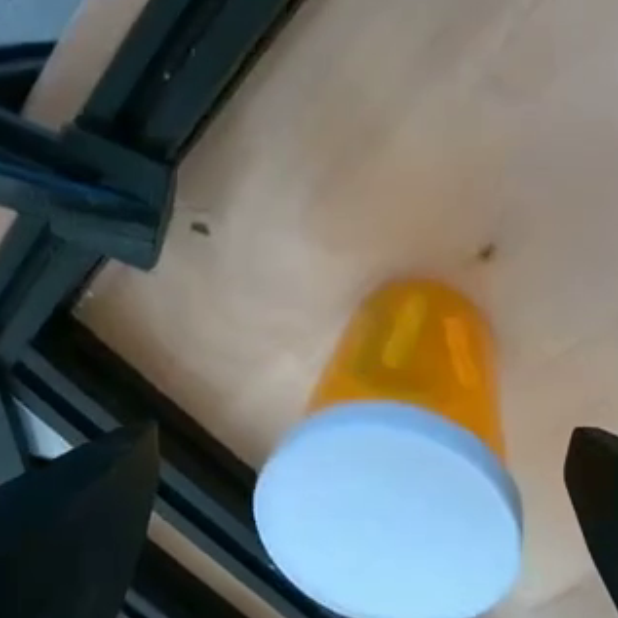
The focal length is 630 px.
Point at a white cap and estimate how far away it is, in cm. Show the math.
Position in the image: (386, 494)
Edge pixels: (256, 515), (521, 515)
Apparent span = 521 - 256 = 265 px
Actual span ~ 4.4 cm
Depth = focal length * actual span / apparent span = 630 * 4.4 / 265 = 10.5 cm
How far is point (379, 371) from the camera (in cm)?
11.9
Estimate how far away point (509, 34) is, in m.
0.124
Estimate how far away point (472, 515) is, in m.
0.098
